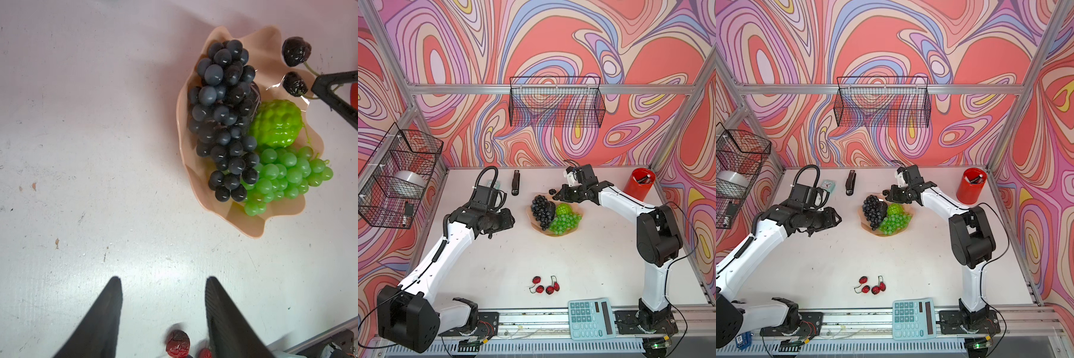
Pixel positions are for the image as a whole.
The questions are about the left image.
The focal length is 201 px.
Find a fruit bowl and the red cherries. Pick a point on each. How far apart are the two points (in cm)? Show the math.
Fruit bowl: at (256, 228), depth ≈ 26.3 cm
Red cherries: at (177, 343), depth ≈ 27.1 cm
Difference across the image ≈ 18.1 cm
Depth difference = 27.1 − 26.3 = 0.8 cm
Distance = √(difference across the image² + depth difference²) = √(18.1² + 0.8²) = 18.1 cm
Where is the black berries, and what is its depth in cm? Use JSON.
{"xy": [296, 51], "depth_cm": 21.1}
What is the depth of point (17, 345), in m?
0.21
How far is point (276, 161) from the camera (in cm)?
26.4
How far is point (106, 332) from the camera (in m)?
0.07
